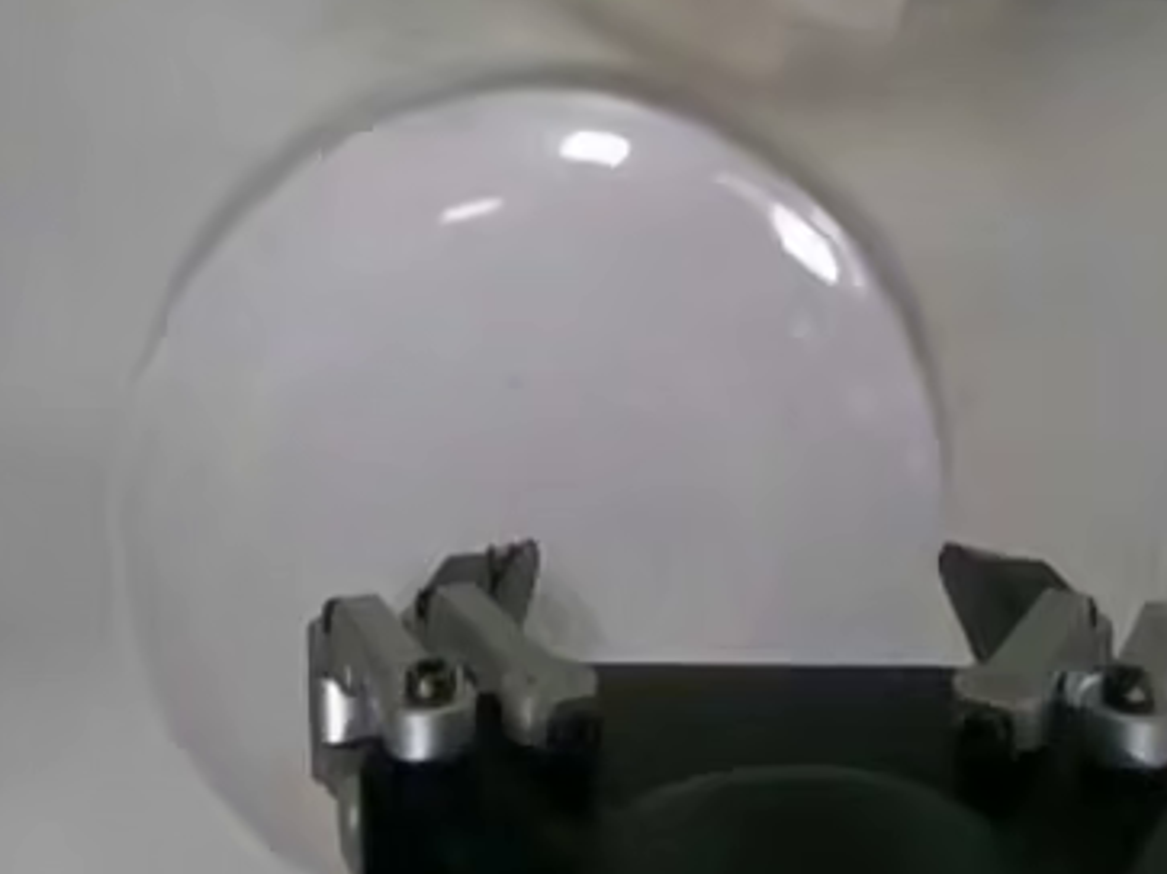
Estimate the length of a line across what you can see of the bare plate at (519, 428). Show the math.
Actual span ≈ 31.3 cm
Edges: (124, 524), (904, 329)
Span in pixels = √((904 - 124)² + (524 - 329)²) = 804 px
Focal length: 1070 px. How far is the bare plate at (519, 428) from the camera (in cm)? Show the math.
Distance = focal length · actual span / span in pixels = 1070 · 31.3 / 804 = 41.7 cm
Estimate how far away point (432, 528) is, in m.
0.417
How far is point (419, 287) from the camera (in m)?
0.424
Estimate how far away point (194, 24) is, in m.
0.425
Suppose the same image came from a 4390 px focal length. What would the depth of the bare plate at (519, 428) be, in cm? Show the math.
Distance = focal length · actual span / span in pixels = 4390 · 31.3 / 804 = 170.9 cm
